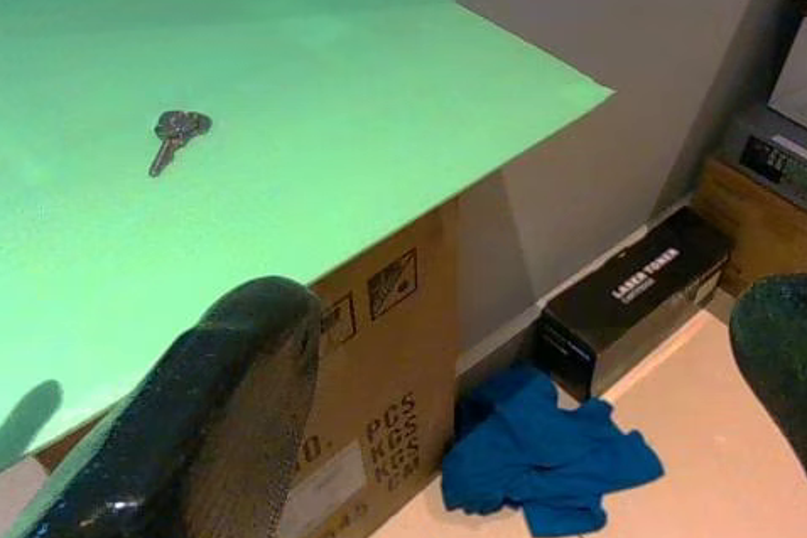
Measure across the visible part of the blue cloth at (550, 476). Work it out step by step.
True span: about 16.6 cm
Opposite edges: (531, 534), (573, 407)
Span in pixels = sqrt((573 - 531)^2 + (534 - 407)^2) = 134 px
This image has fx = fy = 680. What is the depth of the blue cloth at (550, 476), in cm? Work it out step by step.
Depth = focal length * true span / span in pixels = 680 * 16.6 / 134 = 84.2 cm
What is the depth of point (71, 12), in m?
0.451
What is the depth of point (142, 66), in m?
0.411
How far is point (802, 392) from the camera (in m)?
0.085
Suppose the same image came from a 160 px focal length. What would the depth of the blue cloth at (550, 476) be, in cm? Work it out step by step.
Depth = focal length * true span / span in pixels = 160 * 16.6 / 134 = 19.8 cm
